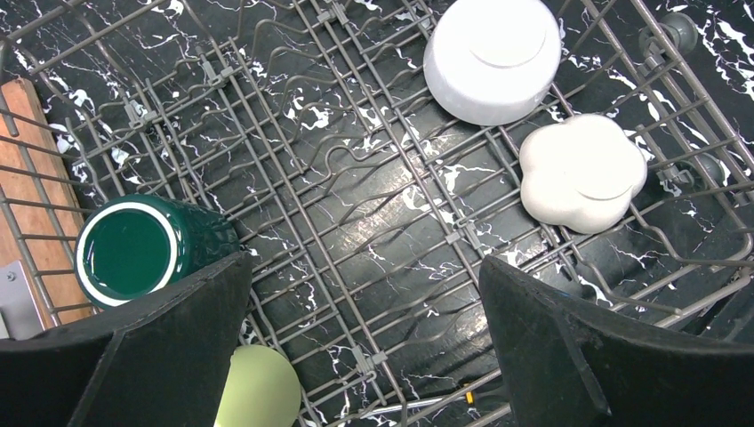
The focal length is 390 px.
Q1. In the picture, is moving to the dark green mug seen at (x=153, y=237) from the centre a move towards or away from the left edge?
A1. Towards.

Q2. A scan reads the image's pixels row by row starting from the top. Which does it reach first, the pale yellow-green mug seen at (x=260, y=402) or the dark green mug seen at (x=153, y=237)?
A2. The dark green mug.

